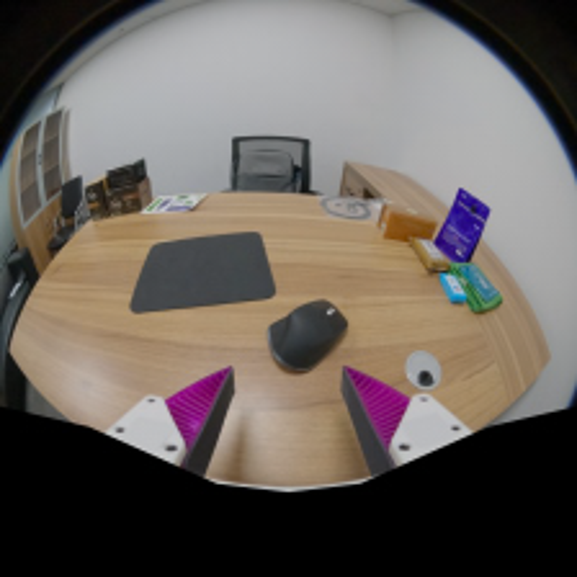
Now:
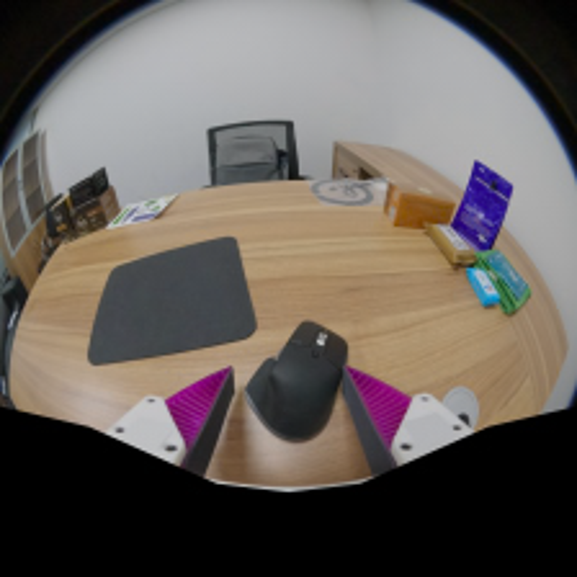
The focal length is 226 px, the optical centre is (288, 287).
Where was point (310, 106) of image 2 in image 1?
[326, 126]
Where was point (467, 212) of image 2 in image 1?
[448, 231]
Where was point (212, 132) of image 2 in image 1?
[236, 142]
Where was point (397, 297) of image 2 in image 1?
[378, 285]
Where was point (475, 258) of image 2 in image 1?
[448, 267]
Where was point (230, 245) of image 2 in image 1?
[255, 238]
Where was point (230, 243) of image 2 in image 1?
[255, 236]
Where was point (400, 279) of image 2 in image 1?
[382, 274]
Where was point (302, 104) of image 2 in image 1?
[319, 123]
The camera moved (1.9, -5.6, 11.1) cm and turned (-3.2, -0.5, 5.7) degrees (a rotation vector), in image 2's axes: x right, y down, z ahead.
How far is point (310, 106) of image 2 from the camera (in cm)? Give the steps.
In image 1: (326, 126)
Lens distortion: too large to triangulate
Depth by eye ≈ 120.1 cm
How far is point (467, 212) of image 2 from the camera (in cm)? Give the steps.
In image 1: (448, 231)
Lens distortion: too large to triangulate
Depth by eye ≈ 37.8 cm
